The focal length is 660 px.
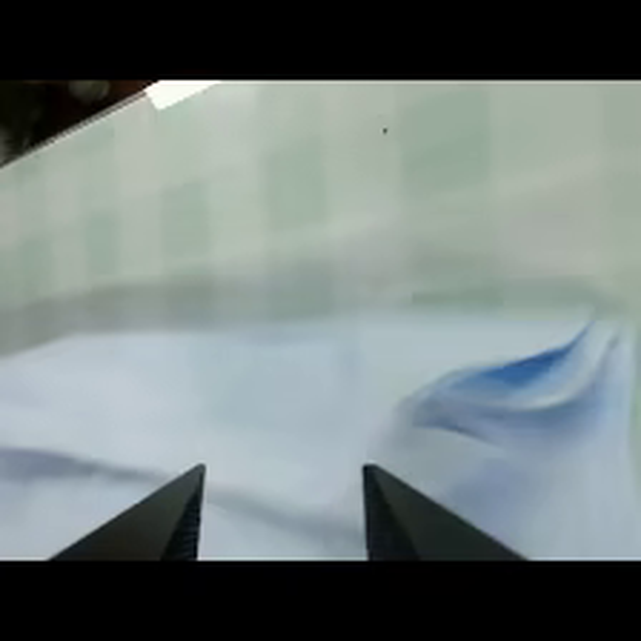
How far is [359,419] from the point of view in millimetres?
295

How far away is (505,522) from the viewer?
9.98 inches

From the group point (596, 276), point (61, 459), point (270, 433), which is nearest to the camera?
point (596, 276)

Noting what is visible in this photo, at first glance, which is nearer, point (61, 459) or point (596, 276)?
point (596, 276)

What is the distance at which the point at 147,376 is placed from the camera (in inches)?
15.54

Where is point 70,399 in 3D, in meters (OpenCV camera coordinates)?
(-0.144, 0.030, 0.452)

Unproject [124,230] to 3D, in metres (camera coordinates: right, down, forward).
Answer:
(-0.095, -0.078, 0.404)

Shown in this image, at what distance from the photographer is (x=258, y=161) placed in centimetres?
32.8

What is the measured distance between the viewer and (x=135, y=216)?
0.396 meters

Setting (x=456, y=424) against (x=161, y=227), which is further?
(x=161, y=227)

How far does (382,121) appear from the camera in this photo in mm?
282

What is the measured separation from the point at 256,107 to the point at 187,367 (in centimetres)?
14.4

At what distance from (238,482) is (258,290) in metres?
0.102

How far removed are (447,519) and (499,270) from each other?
12.9cm

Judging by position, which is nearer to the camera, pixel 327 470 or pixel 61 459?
pixel 327 470

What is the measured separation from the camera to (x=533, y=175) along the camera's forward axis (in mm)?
240

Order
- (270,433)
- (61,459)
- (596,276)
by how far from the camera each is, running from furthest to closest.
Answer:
(61,459)
(270,433)
(596,276)

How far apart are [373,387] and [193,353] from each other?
12.0 cm

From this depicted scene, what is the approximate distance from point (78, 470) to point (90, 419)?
4.0 centimetres

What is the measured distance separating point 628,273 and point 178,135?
0.246 m

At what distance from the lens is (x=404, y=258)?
10.84 inches

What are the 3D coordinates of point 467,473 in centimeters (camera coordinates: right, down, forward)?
(7.6, 4.7, 26.3)

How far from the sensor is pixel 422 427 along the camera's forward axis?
0.904 ft
